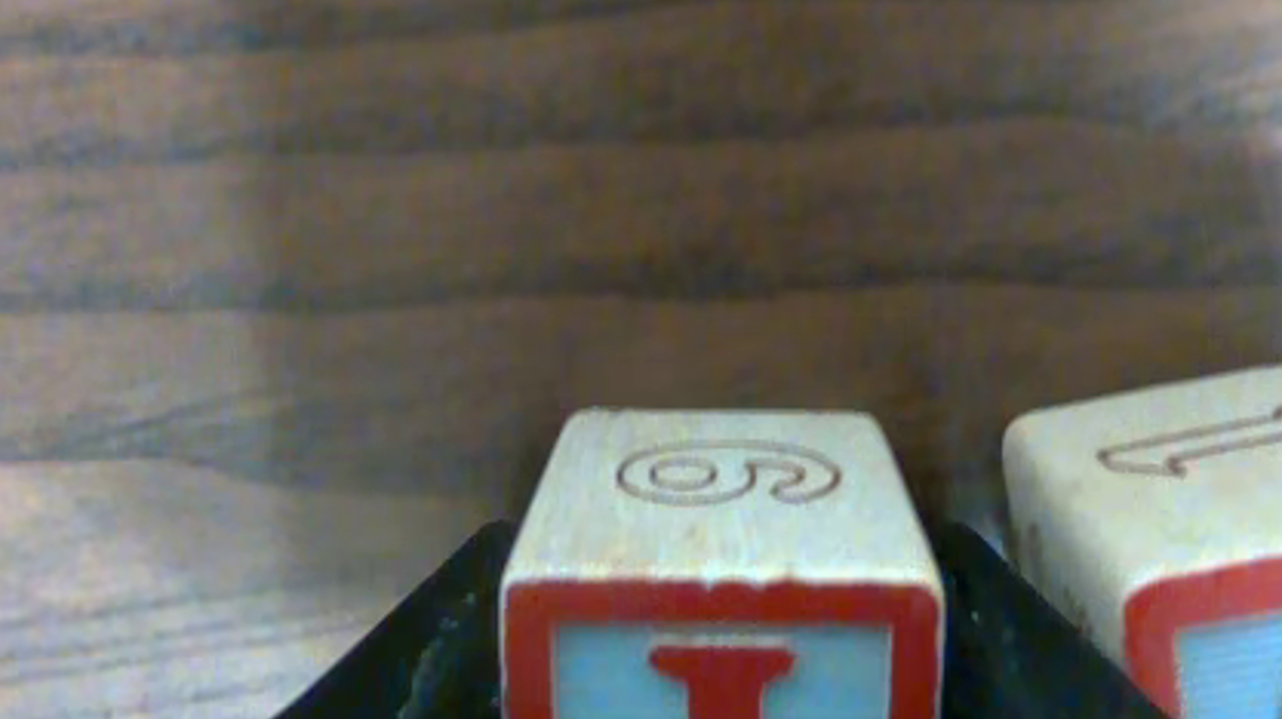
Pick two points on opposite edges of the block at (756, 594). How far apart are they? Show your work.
Physical span ≈ 3.0 cm
Opposite edges: (502, 594), (942, 594)
Span in the image = 942 - 502 = 440 px
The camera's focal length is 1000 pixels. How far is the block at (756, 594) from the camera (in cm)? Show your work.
Depth = focal length * physical span / span in the image = 1000 * 3.0 / 440 = 6.8 cm
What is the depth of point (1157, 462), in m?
0.079
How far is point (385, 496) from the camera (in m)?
0.097
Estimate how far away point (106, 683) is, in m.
0.101
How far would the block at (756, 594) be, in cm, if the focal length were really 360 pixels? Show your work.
Depth = focal length * physical span / span in the image = 360 * 3.0 / 440 = 2.5 cm
